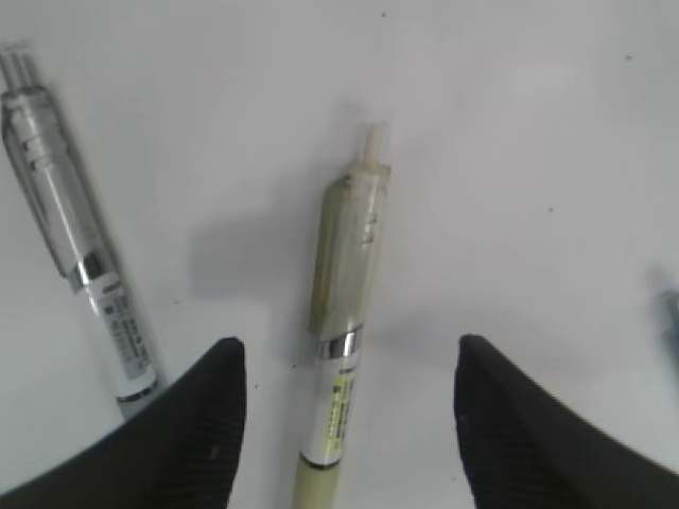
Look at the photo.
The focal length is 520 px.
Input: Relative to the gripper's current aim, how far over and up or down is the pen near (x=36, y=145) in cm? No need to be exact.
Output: 8 centimeters left, 5 centimeters up
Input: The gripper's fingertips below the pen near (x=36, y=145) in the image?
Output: yes
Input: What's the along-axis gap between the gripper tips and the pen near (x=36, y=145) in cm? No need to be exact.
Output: roughly 3 centimeters
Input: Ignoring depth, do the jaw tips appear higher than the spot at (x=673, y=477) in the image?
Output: yes
